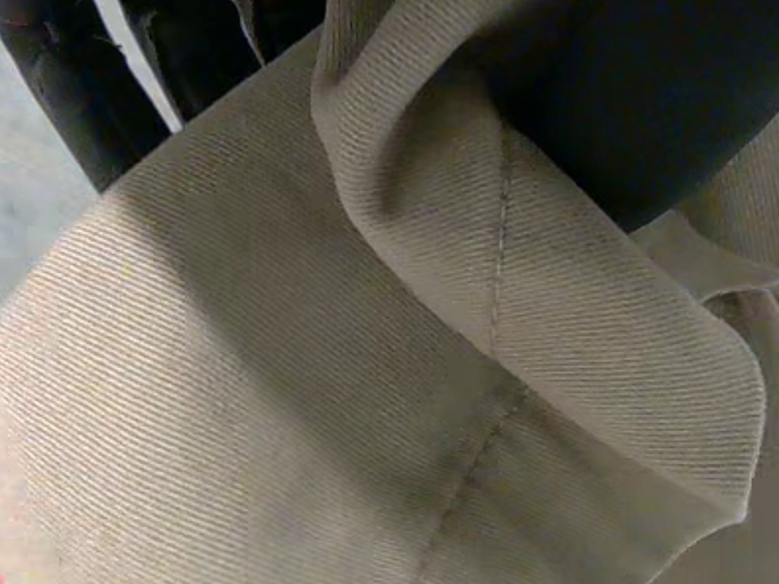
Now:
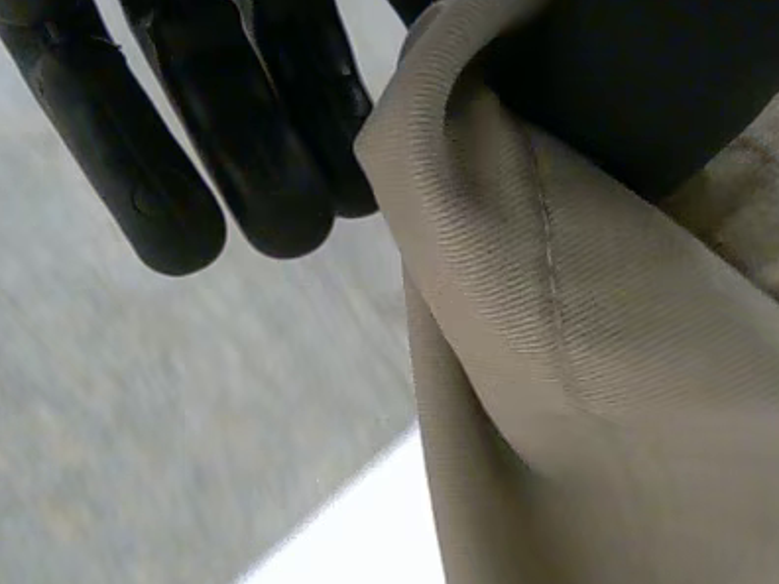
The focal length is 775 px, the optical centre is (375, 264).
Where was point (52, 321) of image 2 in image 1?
out of view
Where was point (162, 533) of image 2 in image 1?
out of view
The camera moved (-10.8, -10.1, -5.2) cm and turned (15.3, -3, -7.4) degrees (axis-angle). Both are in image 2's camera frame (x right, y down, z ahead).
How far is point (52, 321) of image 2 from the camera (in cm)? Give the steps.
Same point in image 1: out of view, so can't triangulate
Estimated depth ≈ 62.2 cm
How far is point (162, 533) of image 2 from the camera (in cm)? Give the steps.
Same point in image 1: out of view, so can't triangulate
Estimated depth ≈ 66.7 cm
